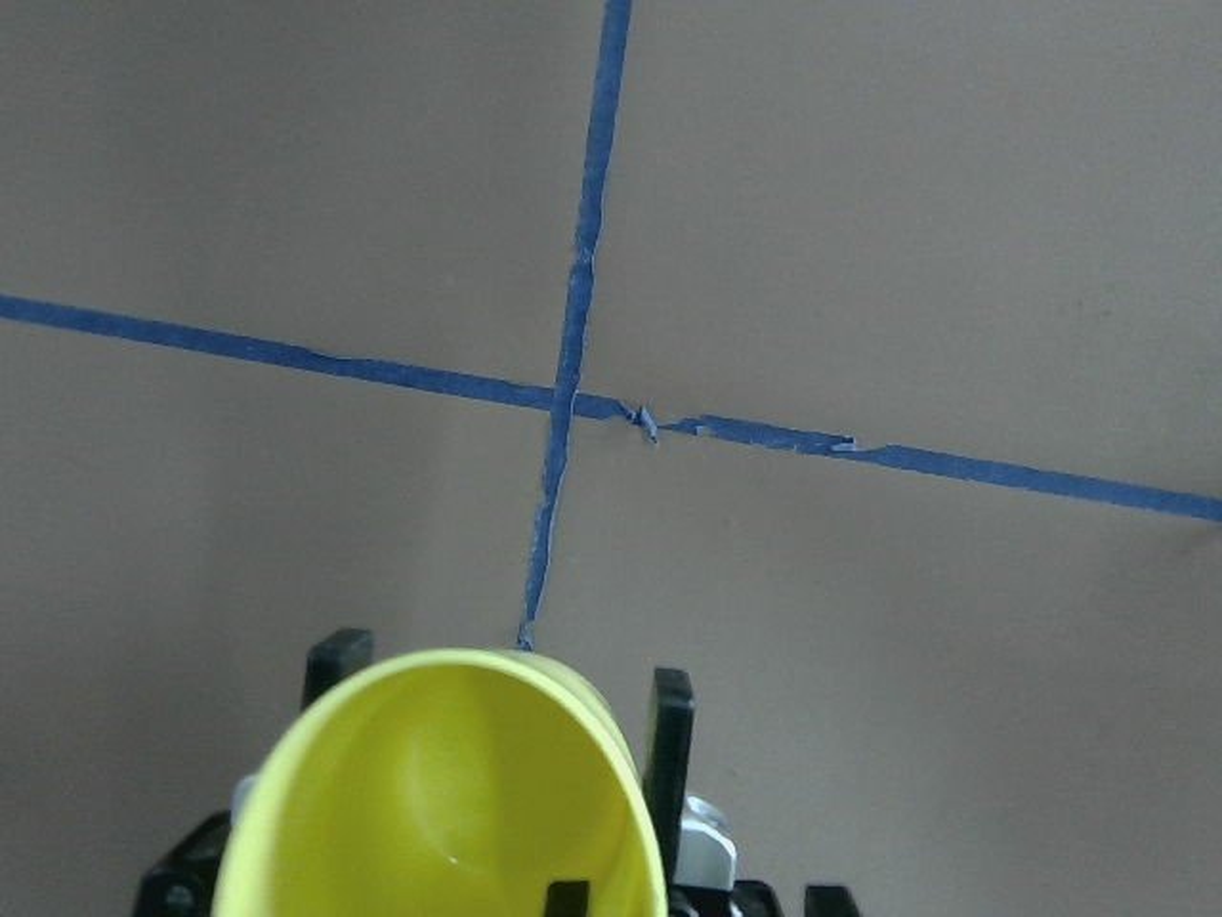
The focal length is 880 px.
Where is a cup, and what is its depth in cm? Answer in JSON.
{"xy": [447, 803], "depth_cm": 20.3}
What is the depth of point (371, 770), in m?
0.186
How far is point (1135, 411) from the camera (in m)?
0.370
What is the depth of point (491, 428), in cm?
37.9
